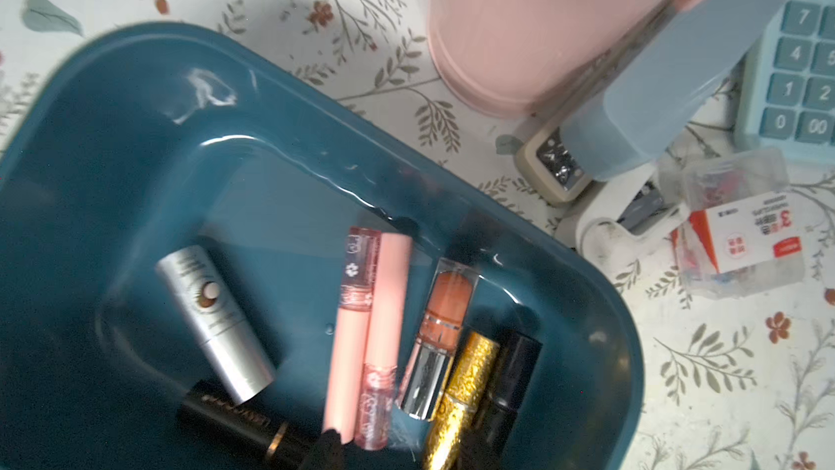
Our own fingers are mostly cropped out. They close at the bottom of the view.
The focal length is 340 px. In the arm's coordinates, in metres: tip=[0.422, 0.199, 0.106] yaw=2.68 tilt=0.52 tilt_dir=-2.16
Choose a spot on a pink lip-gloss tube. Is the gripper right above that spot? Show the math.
Pink lip-gloss tube: pixel (375, 405)
Where the gripper would land: (398, 374)
Offset right in the image: about -0.011 m
Offset up in the image: about -0.014 m
Image right, in the arm's axes = (cos(yaw), sin(yaw)) = (cos(2.68), sin(2.68)) = (-0.895, 0.445)
Image up, in the arm's axes = (-sin(yaw), cos(yaw)) = (-0.445, -0.895)
Move = offset right * image right + offset up * image up = -0.011 * (-0.895, 0.445) + (-0.014) * (-0.445, -0.895) = (0.016, 0.008) m
New position = tip + move = (0.422, 0.199) + (0.016, 0.008) = (0.438, 0.207) m
Distance to move = sqrt(0.016^2 + 0.008^2) = 0.018 m
Lined up (within 0.02 m)? 0.018 < 0.02, so yes
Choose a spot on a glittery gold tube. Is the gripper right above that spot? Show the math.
Glittery gold tube: pixel (455, 413)
Where the gripper would land: (398, 374)
Offset right in the image: about 0.029 m
Offset up in the image: about -0.018 m
Image right, in the arm's axes = (cos(yaw), sin(yaw)) = (cos(2.68), sin(2.68)) = (-0.895, 0.445)
Image up, in the arm's axes = (-sin(yaw), cos(yaw)) = (-0.445, -0.895)
Move = offset right * image right + offset up * image up = 0.029 * (-0.895, 0.445) + (-0.018) * (-0.445, -0.895) = (-0.018, 0.029) m
New position = tip + move = (0.422, 0.199) + (-0.018, 0.029) = (0.404, 0.228) m
Distance to move = sqrt((-0.018)^2 + 0.029^2) = 0.034 m
Lined up (within 0.02 m)? 0.034 >= 0.02, so no
